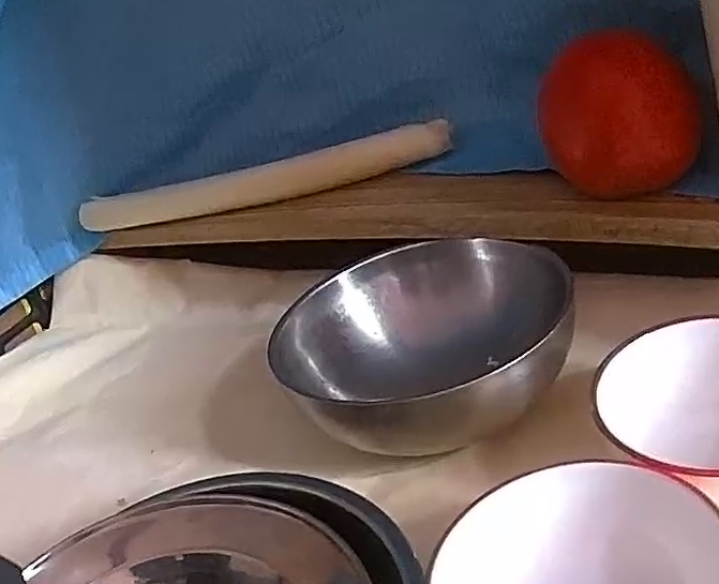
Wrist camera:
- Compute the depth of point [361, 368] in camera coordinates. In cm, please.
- 35 cm
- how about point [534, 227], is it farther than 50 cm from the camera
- No
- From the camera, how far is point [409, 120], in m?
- 0.43 m
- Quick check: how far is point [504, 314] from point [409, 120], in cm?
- 14 cm
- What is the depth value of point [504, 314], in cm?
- 33 cm
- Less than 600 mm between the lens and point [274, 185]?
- Yes
